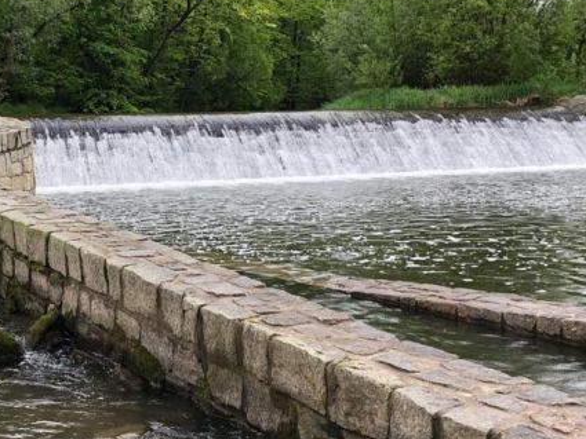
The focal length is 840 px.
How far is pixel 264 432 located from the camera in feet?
15.1

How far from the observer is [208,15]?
1363 inches

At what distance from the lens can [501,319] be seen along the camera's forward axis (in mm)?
7229

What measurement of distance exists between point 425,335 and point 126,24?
1057 inches

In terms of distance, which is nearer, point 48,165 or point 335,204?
point 335,204

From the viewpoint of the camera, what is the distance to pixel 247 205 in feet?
50.7

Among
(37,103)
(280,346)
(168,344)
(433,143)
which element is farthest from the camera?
(37,103)

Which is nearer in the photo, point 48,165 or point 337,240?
point 337,240

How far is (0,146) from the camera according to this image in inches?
550

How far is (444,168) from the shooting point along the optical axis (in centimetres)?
2290

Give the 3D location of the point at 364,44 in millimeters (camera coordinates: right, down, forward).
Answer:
(3030, -7500, 36245)

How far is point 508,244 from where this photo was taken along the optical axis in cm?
1144

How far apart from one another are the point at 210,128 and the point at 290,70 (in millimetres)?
22623

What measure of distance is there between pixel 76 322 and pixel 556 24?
31.4 metres

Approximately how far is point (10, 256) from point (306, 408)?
4005mm

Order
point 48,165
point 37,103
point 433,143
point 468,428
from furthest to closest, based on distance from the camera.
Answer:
point 37,103
point 433,143
point 48,165
point 468,428

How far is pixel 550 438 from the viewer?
3.33 meters

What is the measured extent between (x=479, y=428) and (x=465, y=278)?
5858mm

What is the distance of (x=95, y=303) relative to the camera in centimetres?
604

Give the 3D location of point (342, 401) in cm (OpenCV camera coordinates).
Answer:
(23, 87, 406)

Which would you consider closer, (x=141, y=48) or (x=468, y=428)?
(x=468, y=428)

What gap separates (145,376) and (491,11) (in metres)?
30.4

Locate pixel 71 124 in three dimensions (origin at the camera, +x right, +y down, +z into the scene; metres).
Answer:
(-5.51, -2.37, 20.35)
